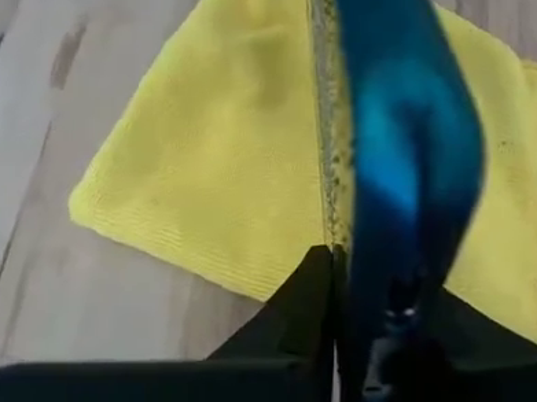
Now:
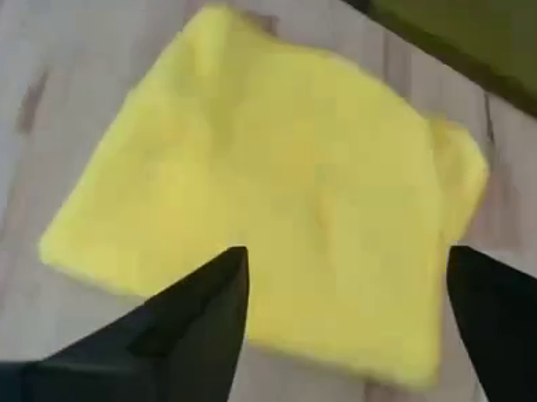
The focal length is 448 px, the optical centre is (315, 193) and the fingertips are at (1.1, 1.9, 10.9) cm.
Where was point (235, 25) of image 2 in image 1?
out of view
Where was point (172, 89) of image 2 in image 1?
[213, 28]
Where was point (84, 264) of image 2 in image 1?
[117, 221]
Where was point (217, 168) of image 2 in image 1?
[265, 116]
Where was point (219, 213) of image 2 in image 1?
[268, 170]
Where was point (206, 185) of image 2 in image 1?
[253, 137]
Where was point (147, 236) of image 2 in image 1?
[187, 191]
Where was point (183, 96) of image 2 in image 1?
[226, 37]
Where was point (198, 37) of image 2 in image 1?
out of view
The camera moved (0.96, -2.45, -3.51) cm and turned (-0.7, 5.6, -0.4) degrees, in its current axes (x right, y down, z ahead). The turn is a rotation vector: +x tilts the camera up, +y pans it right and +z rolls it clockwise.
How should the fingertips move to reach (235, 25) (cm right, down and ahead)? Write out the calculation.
In image 1: out of view, so can't triangulate
Depth by eye ≈ 26.8 cm
Right of the camera = (x - centre x) * depth / focal length = (235 - 315) * 26.8 / 448 = -4.8 cm
Down from the camera = (y - centre y) * depth / focal length = (25 - 193) * 26.8 / 448 = -10.1 cm
Offset = (right, down, depth) - fingertips = (-4.8, -10.1, 26.8) - (1.1, 1.9, 10.9) = (-5.9, -12.0, 15.9) cm
If I closed now, would that point be between the fingertips? no
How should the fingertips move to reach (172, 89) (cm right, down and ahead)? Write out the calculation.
In image 1: (213, 28)
Lens distortion: small
With the camera's turn undone = (213, 28) rotated by (0.7, -5.6, 0.4) degrees = (166, 16)
Disparity in y = 16 - 89 = -73 px
Pixels from centre = 16 - 193 = -177 px
Depth = (focal length * move down - pixels from centre * move ahead) / disparity = (448 * (-2.45) - (-177) * (-3.51)) / (-73) = (-1097.6 - 621.27) / (-73) = -1718.87 / (-73) = 23.5 cm
Right of the camera = (x - centre x) * depth / focal length = (172 - 315) * 23.5 / 448 = -7.5 cm
Down from the camera = (y - centre y) * depth / focal length = (89 - 193) * 23.5 / 448 = -5.5 cm
Offset = (right, down, depth) - fingertips = (-7.5, -5.5, 23.5) - (1.1, 1.9, 10.9) = (-8.6, -7.4, 12.6) cm
If I closed now, would that point be between the fingertips? no
